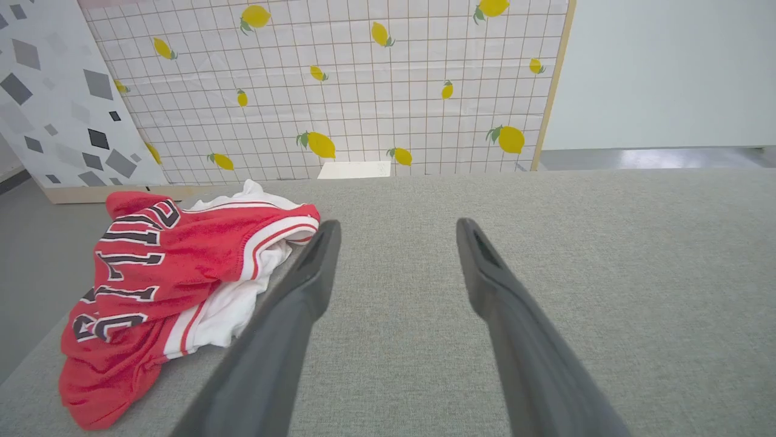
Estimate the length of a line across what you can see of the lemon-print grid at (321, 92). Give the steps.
Real size: about 120.4 cm
Opposite edges: (130, 92), (548, 92)
Size in pixels = 548 - 130 = 418 px
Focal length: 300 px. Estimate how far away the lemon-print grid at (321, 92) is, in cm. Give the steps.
Distance from the camera = focal length * real size / size in pixels = 300 * 120.4 / 418 = 86.4 cm
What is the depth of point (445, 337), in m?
0.219
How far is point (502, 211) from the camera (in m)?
0.342
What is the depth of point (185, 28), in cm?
73.6
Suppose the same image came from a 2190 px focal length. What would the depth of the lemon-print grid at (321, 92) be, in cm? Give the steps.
Distance from the camera = focal length * real size / size in pixels = 2190 * 120.4 / 418 = 630.8 cm
